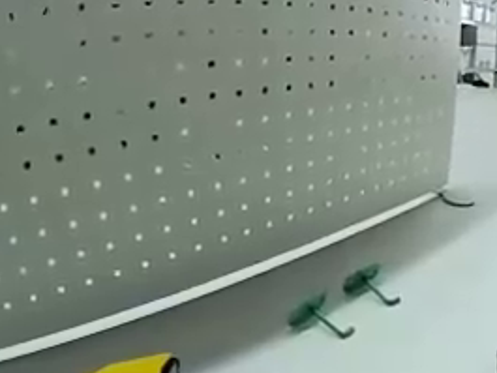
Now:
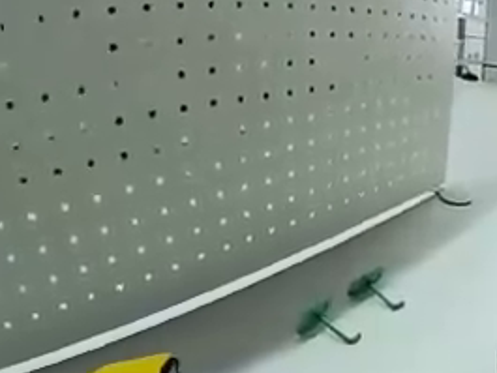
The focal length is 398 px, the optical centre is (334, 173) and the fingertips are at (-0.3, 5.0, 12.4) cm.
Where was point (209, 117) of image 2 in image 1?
[208, 109]
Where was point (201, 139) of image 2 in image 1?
[200, 131]
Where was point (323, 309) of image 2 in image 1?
[318, 303]
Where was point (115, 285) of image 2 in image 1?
[112, 271]
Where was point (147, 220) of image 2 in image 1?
[145, 208]
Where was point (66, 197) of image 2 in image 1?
[67, 183]
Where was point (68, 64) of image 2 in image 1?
[72, 55]
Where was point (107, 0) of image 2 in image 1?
out of view
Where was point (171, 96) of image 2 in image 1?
[171, 88]
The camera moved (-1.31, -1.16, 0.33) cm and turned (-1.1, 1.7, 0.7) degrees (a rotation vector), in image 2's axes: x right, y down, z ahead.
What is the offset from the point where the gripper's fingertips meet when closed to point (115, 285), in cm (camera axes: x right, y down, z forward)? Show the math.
In image 1: (112, 271)
Lens distortion: significant, but it mostly cancels in the depth
Corrected for the turn = (112, 271) rotated by (1.1, -1.7, -0.7) degrees = (99, 267)
Disparity in y = 267 - 285 = -18 px
Pixels from centre = 267 - 173 = 94 px
Depth = (focal length * move down - pixels from centre * move ahead) / disparity = (398 * (-1.16) - 94 * 0.33) / (-18) = (-461.68 - 31.02) / (-18) = -492.7 / (-18) = 27.4 cm
Right of the camera ~ -17.5 cm
Down from the camera ~ 9.0 cm
From the fingertips = (right, down, depth) - fingertips = (-17.5, 9.0, 27.4) - (-0.3, 5.0, 12.4) = (-17.2, 4.0, 15.0) cm
Between the fingers? no
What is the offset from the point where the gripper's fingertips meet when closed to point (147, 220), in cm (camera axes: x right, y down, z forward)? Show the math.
In image 1: (145, 208)
Lens distortion: significant, but it mostly cancels in the depth
Corrected for the turn = (145, 208) rotated by (1.1, -1.7, -0.7) degrees = (131, 203)
Disparity in y = 203 - 220 = -17 px
Pixels from centre = 203 - 173 = 30 px
Depth = (focal length * move down - pixels from centre * move ahead) / disparity = (398 * (-1.16) - 30 * 0.33) / (-17) = (-461.68 - 9.9) / (-17) = -471.58 / (-17) = 27.7 cm
Right of the camera ~ -14.2 cm
Down from the camera ~ 3.6 cm
From the fingertips = (right, down, depth) - fingertips = (-14.2, 3.6, 27.7) - (-0.3, 5.0, 12.4) = (-13.9, -1.4, 15.3) cm
Between the fingers? no
